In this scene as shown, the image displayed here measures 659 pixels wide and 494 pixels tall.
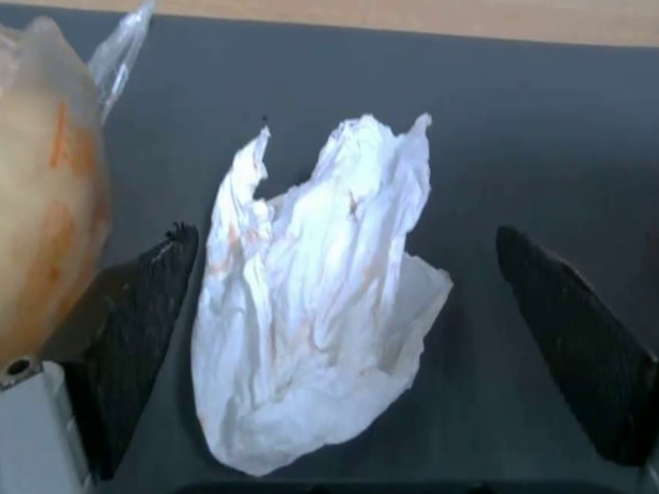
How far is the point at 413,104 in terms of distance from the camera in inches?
7.40

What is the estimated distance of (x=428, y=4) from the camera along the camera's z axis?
0.25 m

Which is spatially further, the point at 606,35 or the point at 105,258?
the point at 606,35

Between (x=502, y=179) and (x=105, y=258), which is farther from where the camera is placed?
(x=502, y=179)

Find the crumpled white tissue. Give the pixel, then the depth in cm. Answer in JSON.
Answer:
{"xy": [315, 299], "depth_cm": 9.9}

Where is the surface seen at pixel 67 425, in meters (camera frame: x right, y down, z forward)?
(-0.048, 0.024, 0.067)

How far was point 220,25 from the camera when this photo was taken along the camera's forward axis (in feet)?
0.61

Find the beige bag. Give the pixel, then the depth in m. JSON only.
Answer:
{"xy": [25, 216], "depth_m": 0.087}

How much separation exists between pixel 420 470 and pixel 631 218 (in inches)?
5.91

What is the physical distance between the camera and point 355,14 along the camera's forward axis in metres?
0.23

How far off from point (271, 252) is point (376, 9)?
179 millimetres

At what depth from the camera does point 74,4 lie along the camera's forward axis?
183mm

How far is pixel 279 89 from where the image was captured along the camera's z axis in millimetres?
174

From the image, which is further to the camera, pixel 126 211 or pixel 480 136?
pixel 480 136

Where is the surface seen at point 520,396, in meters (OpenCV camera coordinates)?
(0.066, 0.039, 0.129)

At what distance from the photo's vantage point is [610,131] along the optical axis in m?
0.21

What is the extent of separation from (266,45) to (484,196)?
0.393 ft

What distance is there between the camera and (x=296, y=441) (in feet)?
0.29
